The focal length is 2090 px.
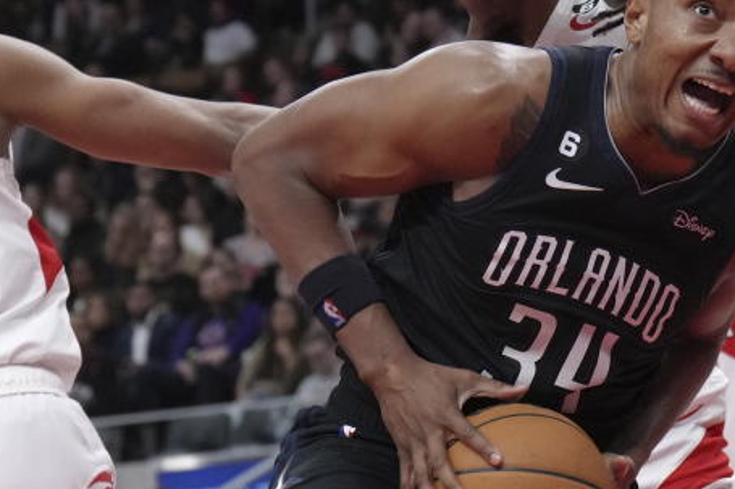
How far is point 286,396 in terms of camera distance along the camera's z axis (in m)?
11.7

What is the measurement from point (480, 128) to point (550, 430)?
0.51 meters

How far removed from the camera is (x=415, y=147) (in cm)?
346

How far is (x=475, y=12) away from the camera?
457 centimetres

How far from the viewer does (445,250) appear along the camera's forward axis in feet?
11.8

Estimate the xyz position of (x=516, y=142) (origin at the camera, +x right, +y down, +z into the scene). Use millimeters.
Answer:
(247, -169, 3482)

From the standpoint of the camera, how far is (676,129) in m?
3.45

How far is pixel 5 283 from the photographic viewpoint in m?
3.81

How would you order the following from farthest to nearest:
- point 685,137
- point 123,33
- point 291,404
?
1. point 123,33
2. point 291,404
3. point 685,137

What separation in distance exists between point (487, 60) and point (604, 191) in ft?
0.96

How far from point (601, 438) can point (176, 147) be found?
0.95m

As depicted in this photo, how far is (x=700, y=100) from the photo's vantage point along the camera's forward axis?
3.46 meters

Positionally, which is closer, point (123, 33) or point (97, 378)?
point (97, 378)

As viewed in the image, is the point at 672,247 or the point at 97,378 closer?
the point at 672,247

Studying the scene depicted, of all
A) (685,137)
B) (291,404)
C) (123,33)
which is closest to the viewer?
(685,137)

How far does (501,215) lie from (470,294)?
0.52 ft

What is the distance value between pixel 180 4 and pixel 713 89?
15750 mm

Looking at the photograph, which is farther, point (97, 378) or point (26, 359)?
point (97, 378)

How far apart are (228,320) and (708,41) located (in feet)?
31.6

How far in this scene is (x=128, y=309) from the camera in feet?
44.3

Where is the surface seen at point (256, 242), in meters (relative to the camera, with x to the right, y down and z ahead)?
(-0.74, -0.01, 13.83)

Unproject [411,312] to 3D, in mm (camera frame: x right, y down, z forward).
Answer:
(75, 117, 3640)

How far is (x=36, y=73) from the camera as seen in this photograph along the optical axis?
3820 millimetres
